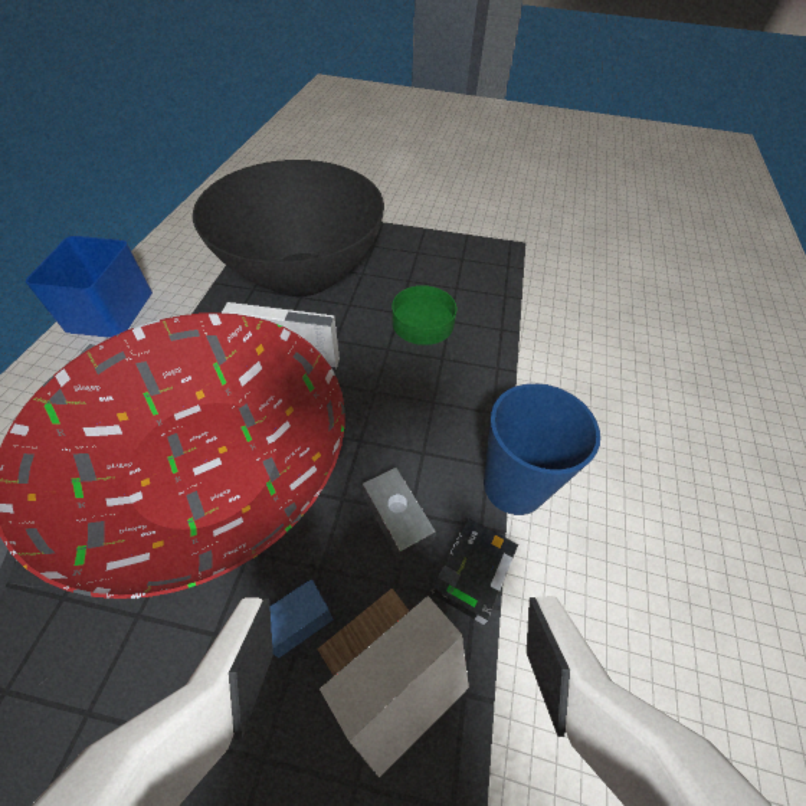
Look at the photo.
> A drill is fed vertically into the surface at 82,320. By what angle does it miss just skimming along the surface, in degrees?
0
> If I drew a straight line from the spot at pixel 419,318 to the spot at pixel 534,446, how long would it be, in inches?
8
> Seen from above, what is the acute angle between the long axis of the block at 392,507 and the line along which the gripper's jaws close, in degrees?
61
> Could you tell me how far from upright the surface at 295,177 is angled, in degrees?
22
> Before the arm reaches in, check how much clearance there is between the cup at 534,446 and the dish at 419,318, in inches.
6
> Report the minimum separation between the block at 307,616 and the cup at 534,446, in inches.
6
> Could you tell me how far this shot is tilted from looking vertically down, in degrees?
37
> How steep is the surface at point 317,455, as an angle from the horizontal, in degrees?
42
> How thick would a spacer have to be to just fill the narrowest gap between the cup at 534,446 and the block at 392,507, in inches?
2
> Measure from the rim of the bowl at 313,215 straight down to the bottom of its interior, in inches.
3
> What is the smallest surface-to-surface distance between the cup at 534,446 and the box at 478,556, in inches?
1
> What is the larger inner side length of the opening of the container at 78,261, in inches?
3
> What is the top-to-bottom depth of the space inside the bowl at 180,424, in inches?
2
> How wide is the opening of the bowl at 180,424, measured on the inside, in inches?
10
